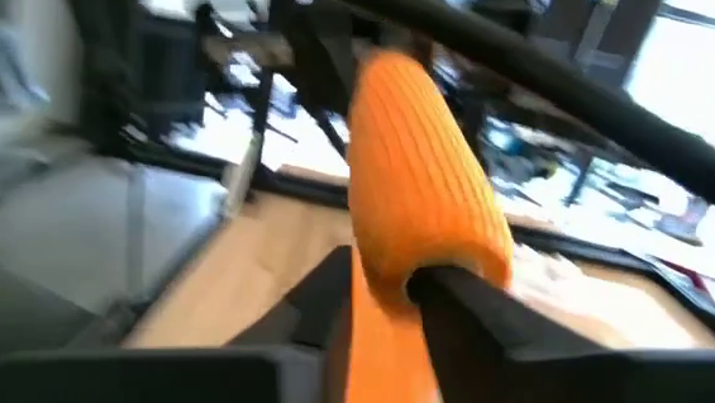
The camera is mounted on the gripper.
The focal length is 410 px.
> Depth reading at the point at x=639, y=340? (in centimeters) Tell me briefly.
The point at x=639, y=340 sits 53.7 cm from the camera.
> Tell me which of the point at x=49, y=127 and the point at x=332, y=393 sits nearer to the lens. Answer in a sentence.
Comparing how far the point at x=49, y=127 and the point at x=332, y=393 are from the camera, the nearer is the point at x=332, y=393.
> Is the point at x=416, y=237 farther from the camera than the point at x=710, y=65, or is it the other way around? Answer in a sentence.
For the point at x=416, y=237 versus the point at x=710, y=65, the deeper object is the point at x=710, y=65.
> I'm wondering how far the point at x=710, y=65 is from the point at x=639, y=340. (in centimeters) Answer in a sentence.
The vector from the point at x=639, y=340 to the point at x=710, y=65 has a length of 359.0 cm.
